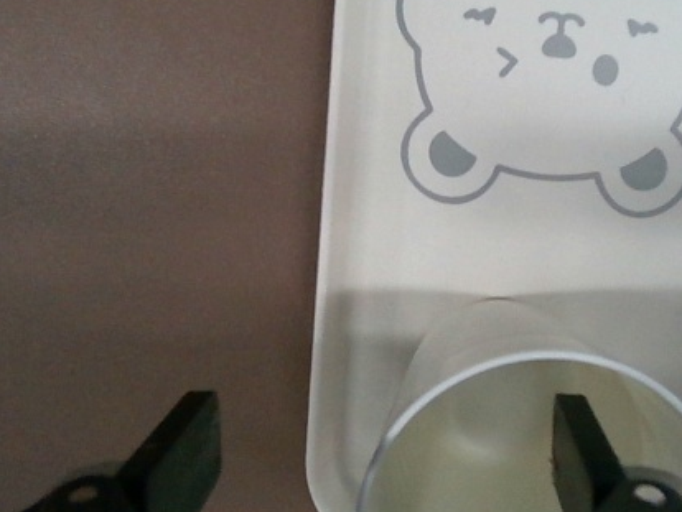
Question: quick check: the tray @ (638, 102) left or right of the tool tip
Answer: Right

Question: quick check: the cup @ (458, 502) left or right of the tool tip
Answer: Right

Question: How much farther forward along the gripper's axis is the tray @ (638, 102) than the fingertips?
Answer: 1.9 inches

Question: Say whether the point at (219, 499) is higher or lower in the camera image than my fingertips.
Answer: Lower

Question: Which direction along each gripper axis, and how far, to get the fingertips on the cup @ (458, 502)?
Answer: 0.8 inches right, 1.2 inches down, 0.7 inches forward

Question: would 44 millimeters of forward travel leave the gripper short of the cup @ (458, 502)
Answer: No

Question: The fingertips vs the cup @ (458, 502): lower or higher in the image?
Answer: Higher

